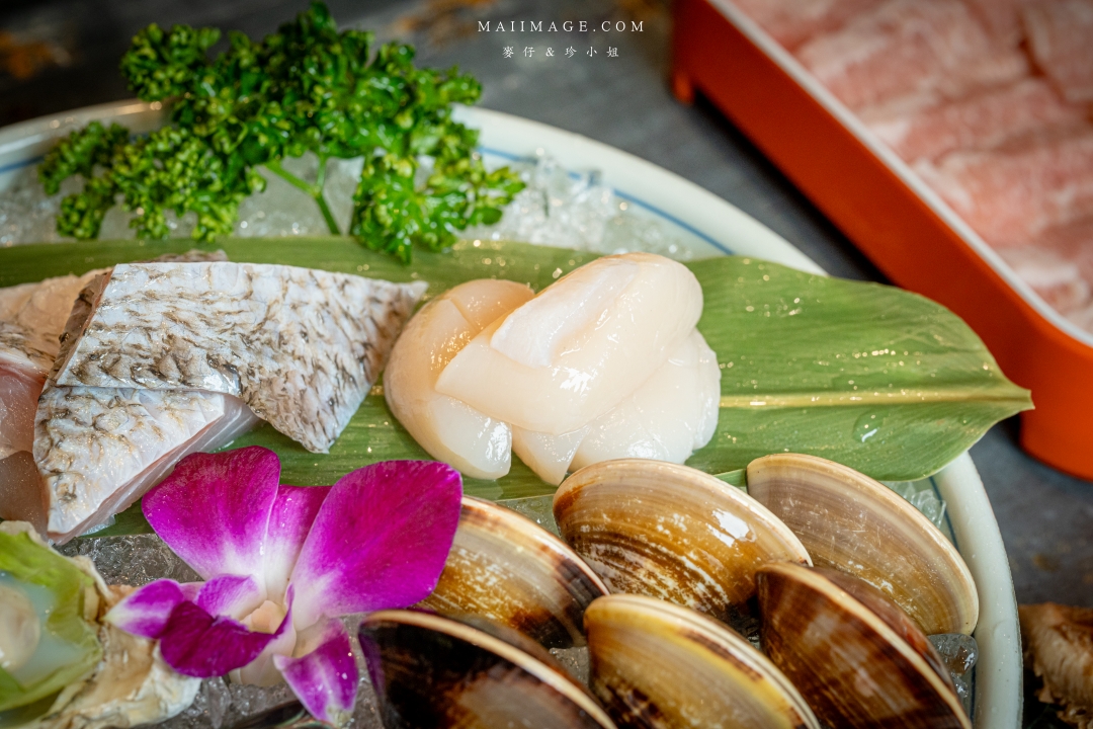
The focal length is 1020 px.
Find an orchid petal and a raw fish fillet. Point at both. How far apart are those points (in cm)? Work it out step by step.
Orchid petal: pixel (377, 540), depth ~ 19.0 cm
Raw fish fillet: pixel (245, 338), depth ~ 21.8 cm
Gap across the image ~ 5.1 cm
Depth gap = 21.8 - 19.0 = 2.8 cm
Straight-line distance = sqrt(gap across the image**2 + depth gap**2) = sqrt(5.1**2 + 2.8**2) = 5.8 cm
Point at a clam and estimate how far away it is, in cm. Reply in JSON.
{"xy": [672, 535], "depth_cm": 19.5}
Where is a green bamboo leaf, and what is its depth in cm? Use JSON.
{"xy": [843, 372], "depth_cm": 24.1}
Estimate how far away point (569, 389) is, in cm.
21.1
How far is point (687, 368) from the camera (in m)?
0.230
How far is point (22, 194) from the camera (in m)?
0.276
